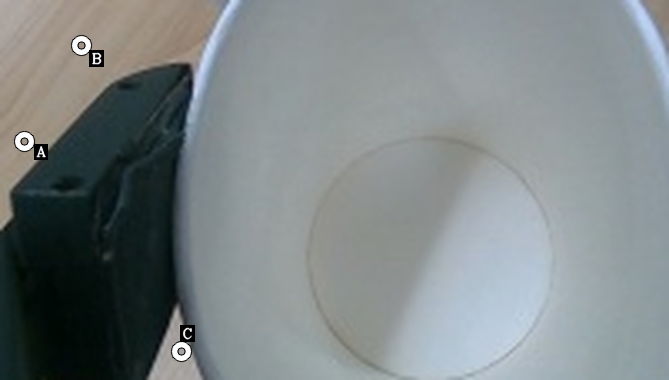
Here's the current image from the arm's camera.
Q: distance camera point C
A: about 9.5 inches
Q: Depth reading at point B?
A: about 11.2 inches
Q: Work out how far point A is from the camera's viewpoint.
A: about 10.9 inches
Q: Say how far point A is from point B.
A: about 1.7 inches
